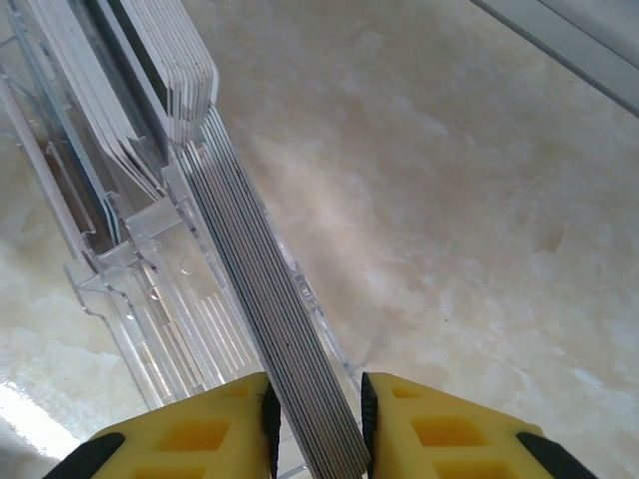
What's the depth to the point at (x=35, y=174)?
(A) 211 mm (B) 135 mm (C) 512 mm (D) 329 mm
(A)
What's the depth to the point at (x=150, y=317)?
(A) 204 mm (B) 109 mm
(A)
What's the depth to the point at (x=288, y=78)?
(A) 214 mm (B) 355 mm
(A)
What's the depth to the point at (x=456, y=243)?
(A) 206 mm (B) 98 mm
(A)
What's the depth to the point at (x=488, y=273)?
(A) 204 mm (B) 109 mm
(A)
